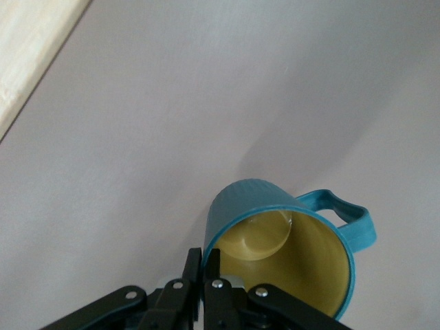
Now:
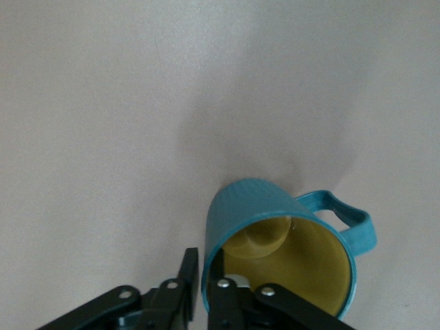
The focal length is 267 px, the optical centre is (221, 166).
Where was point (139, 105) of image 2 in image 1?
[144, 143]
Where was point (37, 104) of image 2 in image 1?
[69, 121]
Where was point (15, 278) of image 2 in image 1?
[11, 240]
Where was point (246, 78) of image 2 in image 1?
[226, 147]
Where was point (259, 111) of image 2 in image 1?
[229, 172]
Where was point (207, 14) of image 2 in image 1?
[212, 95]
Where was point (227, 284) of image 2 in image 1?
on the gripper
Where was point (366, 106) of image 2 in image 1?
[306, 190]
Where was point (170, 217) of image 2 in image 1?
[142, 228]
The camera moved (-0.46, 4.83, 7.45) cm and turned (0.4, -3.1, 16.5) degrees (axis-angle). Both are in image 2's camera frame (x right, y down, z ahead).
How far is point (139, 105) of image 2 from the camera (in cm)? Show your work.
Same point in image 1: (144, 143)
Lens distortion: small
With the camera's turn undone = (144, 143) rotated by (-0.4, 3.1, -16.5) degrees = (156, 166)
Parallax in y = 166 − 105 = 61 px
Pixels from centre = 166 − 166 = 0 px
Depth = (focal length × move down − pixels from centre × move ahead) / parallax = (267 × 4.83 − 0 × 7.45) / 61 = (1289.61 − 0) / 61 = 1289.61 / 61 = 21.1 cm
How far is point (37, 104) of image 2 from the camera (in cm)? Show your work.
Same point in image 1: (69, 121)
Lens distortion: small
With the camera's turn undone = (69, 121) rotated by (-0.4, 3.1, -16.5) degrees = (82, 166)
Parallax in y = 166 − 104 = 62 px
Pixels from centre = 166 − 166 = 0 px
Depth = (focal length × move down − pixels from centre × move ahead) / parallax = (267 × 4.83 − 0 × 7.45) / 62 = (1289.61 − 0) / 62 = 1289.61 / 62 = 20.8 cm
